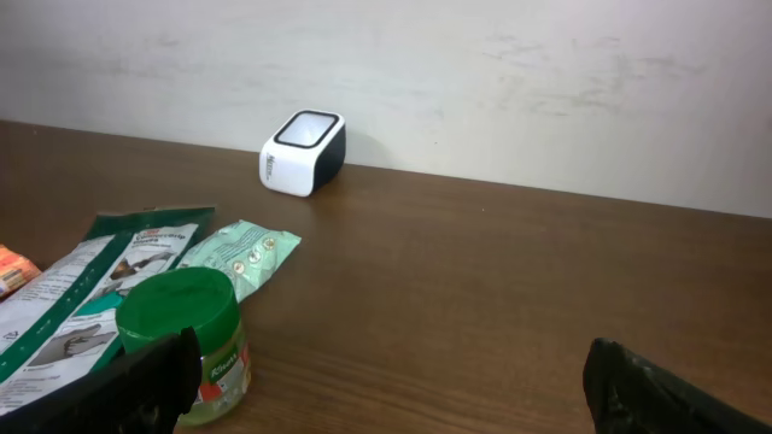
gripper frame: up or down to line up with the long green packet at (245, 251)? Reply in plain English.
In gripper coordinates, pointing straight at the long green packet at (245, 251) requires the gripper to move down.
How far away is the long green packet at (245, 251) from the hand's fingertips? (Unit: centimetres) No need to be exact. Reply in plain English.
Straight-line range from the fingertips to the long green packet at (245, 251): 29 cm.
